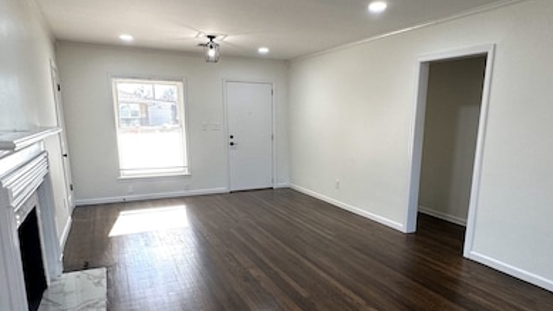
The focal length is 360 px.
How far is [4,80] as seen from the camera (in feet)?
7.83

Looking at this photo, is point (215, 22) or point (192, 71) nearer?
point (215, 22)

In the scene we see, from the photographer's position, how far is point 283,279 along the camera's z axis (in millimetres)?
3105

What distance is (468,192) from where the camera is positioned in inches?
183

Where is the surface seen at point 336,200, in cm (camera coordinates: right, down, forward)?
(97, 75, 574)

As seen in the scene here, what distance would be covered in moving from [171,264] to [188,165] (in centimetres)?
316

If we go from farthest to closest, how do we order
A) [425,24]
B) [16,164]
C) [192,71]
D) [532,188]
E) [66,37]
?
[192,71], [66,37], [425,24], [532,188], [16,164]

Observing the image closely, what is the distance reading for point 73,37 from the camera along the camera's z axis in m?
5.18

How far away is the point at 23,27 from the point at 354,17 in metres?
2.89

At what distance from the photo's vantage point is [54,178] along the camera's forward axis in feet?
12.8

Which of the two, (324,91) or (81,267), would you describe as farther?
(324,91)

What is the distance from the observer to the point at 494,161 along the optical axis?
3285 millimetres

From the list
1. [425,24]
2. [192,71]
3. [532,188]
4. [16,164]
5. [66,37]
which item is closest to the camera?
[16,164]

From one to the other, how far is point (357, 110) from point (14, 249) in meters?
4.25

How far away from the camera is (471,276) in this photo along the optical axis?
3.10 metres

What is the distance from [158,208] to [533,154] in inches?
190

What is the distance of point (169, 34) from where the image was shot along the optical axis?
475 centimetres

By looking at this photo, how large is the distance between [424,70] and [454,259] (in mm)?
2077

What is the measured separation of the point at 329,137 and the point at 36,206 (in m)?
4.06

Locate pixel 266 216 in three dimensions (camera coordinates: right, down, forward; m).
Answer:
(-0.13, 0.88, 5.09)

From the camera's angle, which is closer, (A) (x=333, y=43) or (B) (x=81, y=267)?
(B) (x=81, y=267)

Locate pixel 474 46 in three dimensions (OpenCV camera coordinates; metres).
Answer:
(1.87, -1.02, 3.47)

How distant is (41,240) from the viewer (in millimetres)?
3043
